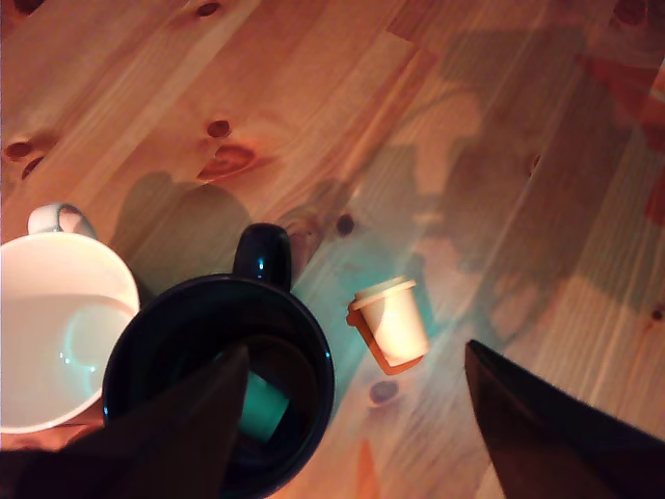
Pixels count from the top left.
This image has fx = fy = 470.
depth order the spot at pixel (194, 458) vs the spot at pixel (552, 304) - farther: the spot at pixel (552, 304)
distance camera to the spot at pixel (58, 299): 24.8 cm
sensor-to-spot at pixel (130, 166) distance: 30.6 cm
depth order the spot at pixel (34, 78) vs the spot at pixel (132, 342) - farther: the spot at pixel (34, 78)
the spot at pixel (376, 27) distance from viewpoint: 34.6 cm
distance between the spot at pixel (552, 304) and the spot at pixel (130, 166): 27.4 cm
